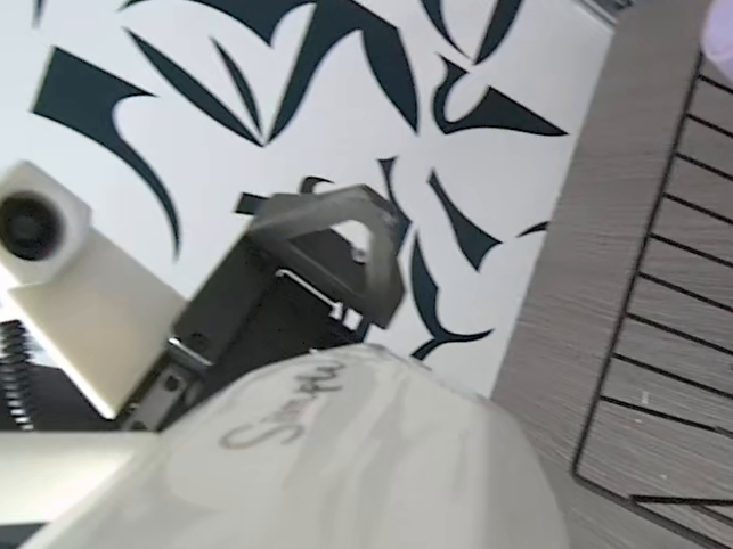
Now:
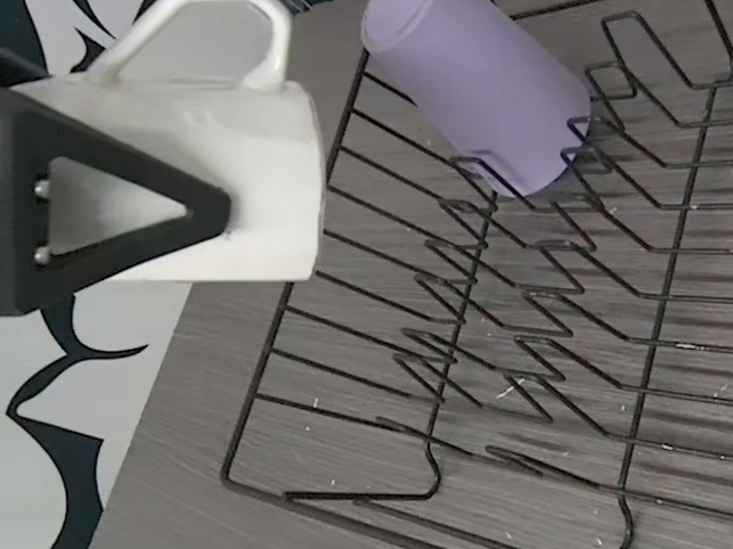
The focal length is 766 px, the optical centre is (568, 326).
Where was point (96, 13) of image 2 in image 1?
[452, 36]
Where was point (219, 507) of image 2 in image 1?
[561, 485]
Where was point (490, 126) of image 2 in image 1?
out of view
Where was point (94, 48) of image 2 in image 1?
[452, 71]
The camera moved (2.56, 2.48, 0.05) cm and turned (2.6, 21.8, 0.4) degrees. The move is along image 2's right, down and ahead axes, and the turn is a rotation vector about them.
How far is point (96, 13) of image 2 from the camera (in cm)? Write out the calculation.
Match in image 1: (452, 36)
Lens distortion: small, but non-square pixels can throw off triangulation
Depth ≈ 69.2 cm
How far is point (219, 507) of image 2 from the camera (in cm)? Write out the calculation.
Match in image 1: (561, 485)
Lens distortion: small, but non-square pixels can throw off triangulation
Depth ≈ 59.4 cm
